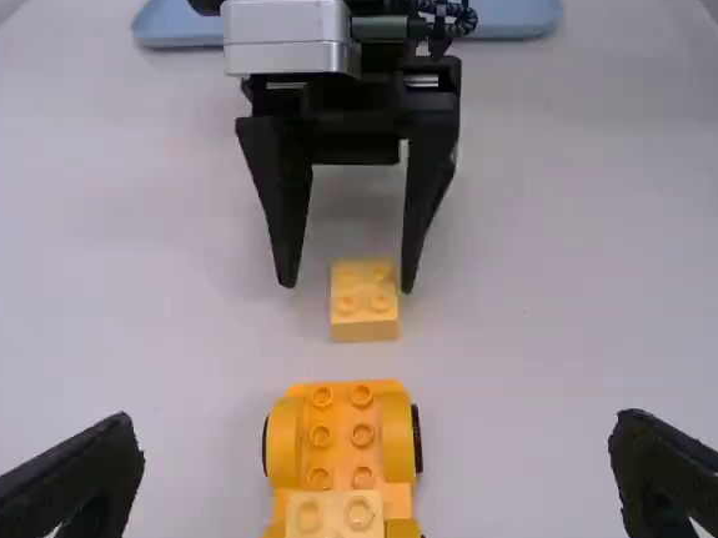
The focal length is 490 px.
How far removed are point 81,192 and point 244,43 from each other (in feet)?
0.739

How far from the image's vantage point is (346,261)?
0.819 ft

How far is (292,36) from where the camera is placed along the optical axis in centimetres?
15.6

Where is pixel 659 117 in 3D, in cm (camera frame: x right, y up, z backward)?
(20.6, 10.3, -32.3)

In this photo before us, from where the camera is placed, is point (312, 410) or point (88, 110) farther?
point (88, 110)

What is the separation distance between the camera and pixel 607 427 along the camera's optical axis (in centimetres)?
20.5

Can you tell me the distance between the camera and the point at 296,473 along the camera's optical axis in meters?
0.181

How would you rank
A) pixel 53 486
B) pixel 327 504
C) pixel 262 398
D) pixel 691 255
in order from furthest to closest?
pixel 691 255 → pixel 262 398 → pixel 327 504 → pixel 53 486

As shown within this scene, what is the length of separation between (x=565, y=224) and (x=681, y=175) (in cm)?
8.7

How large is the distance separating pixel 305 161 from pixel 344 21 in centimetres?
10.3

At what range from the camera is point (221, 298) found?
26.3 centimetres

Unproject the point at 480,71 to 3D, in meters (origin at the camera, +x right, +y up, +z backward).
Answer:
(0.094, 0.154, -0.373)

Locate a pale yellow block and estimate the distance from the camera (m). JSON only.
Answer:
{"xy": [334, 526], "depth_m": 0.158}

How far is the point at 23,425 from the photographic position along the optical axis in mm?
231

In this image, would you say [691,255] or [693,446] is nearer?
[693,446]

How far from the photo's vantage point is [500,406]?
215 millimetres

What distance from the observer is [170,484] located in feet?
0.681

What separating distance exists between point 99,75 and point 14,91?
7.1cm
